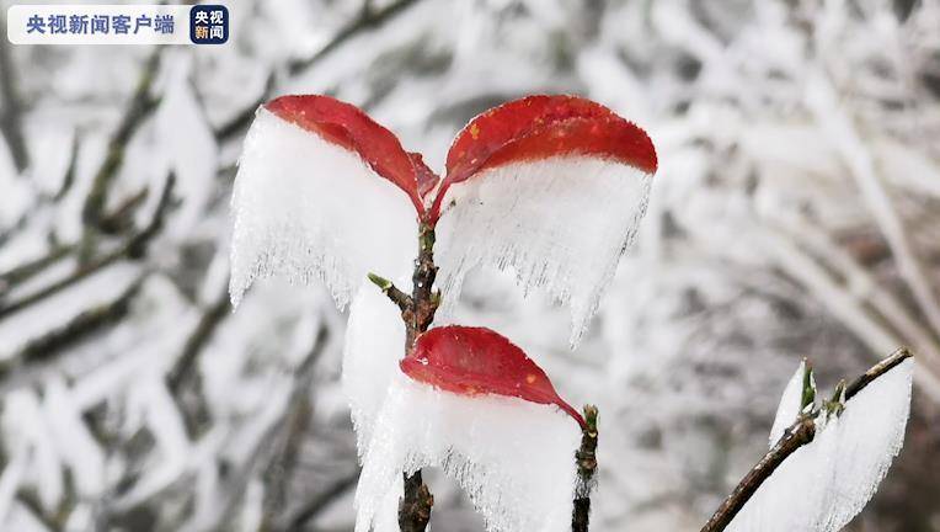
Hey, how wide's the clump of snow @ column 544, row 228 (mm)? A rough figure will do. Somewhere near 40 mm.
In this picture, how far from the camera is the plant stem @ column 414, row 328 (mm)? A rough figure will do. About 248 mm.
